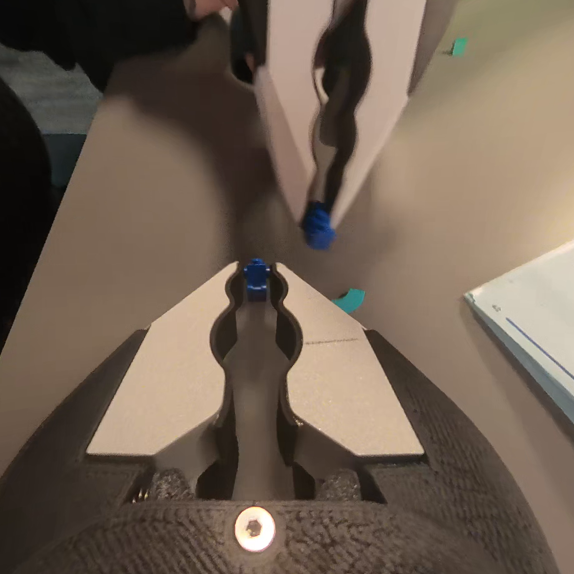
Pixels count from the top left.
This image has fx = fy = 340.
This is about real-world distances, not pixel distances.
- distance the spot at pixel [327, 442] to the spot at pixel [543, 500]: 12 centimetres
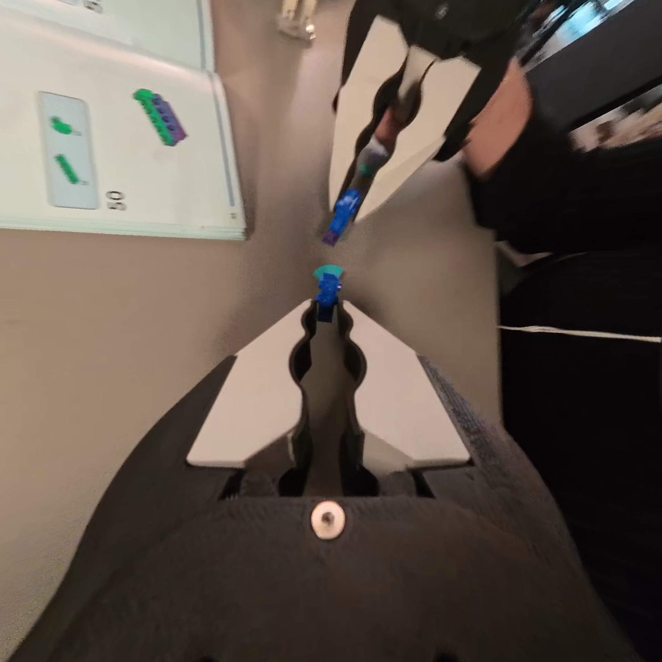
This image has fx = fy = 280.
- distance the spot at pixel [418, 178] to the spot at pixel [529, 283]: 16 centimetres
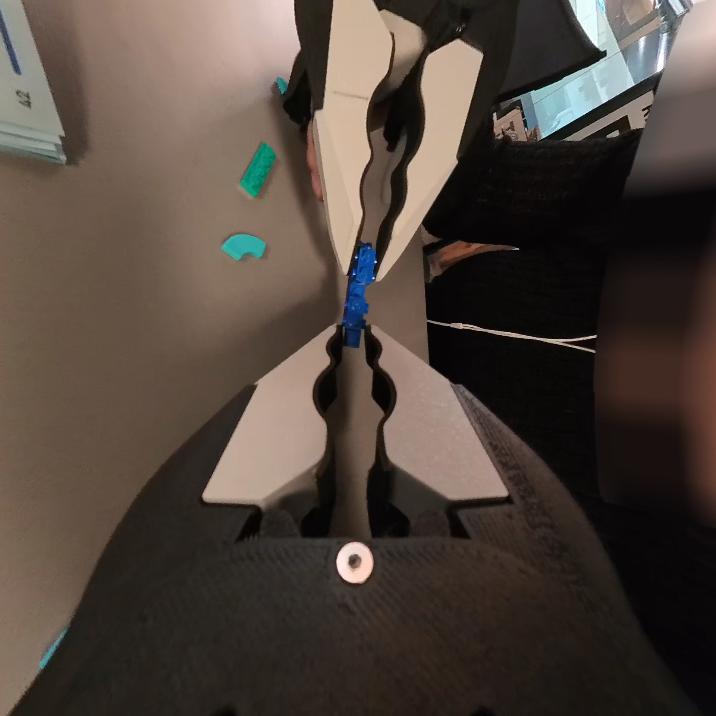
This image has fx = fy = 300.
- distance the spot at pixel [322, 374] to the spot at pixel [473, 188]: 32 centimetres
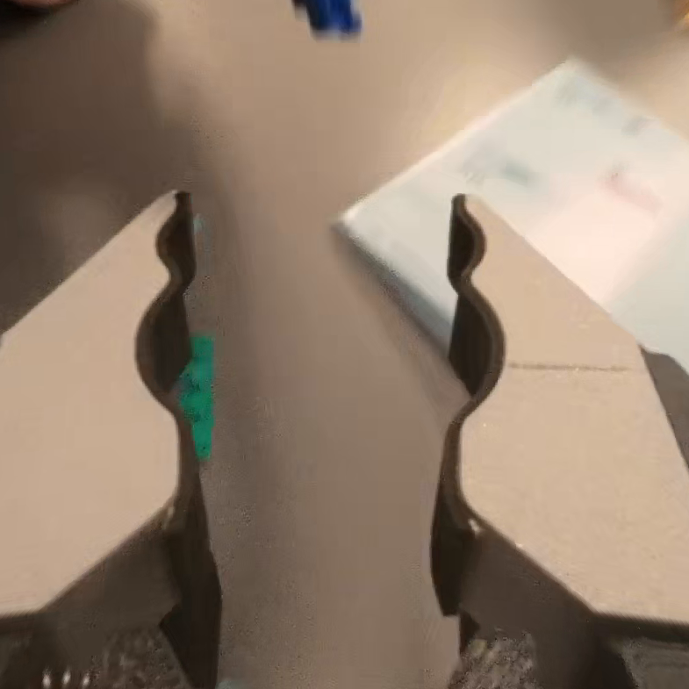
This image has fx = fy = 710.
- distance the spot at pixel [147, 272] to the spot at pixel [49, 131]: 12 centimetres
